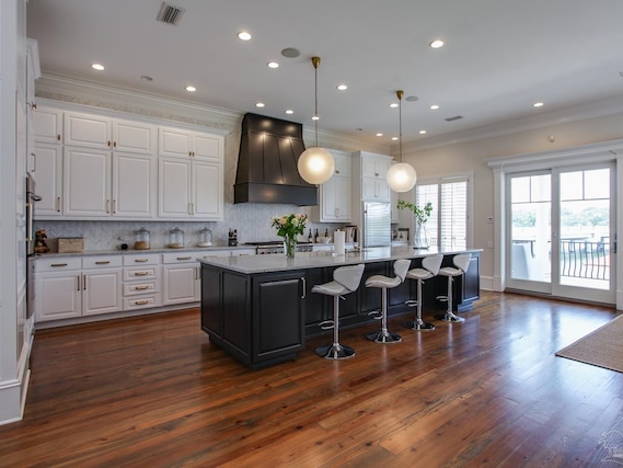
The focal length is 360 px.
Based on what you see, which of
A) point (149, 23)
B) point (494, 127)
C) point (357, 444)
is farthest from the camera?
point (494, 127)

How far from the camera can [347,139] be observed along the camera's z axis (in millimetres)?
7832

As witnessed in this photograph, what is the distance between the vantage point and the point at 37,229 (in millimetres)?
4632

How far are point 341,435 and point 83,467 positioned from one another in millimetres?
1387

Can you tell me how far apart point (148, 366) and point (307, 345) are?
152cm

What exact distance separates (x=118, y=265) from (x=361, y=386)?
3.62m

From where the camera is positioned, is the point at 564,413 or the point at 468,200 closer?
the point at 564,413

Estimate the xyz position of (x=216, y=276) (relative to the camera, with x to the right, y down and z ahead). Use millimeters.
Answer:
(-969, 434, 3634)

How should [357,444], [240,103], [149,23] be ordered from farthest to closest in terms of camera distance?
[240,103], [149,23], [357,444]

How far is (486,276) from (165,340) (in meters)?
5.87

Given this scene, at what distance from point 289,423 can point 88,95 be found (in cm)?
503

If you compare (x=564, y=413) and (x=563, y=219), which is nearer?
(x=564, y=413)

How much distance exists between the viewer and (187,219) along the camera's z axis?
5.50 metres

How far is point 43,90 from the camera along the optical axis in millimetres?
4605

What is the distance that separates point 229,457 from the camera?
6.32 feet

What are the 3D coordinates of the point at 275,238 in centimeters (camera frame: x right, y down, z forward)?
(-68, 8, 674)

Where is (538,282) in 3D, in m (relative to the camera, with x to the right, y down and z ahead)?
(4.02, 0.85, 6.36)

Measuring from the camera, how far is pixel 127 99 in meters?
5.17

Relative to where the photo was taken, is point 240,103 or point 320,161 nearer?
point 320,161

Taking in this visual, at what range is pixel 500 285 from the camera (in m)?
6.77

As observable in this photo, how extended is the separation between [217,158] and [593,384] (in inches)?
209

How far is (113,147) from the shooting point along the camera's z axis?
4867 millimetres

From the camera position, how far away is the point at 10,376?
2277 millimetres
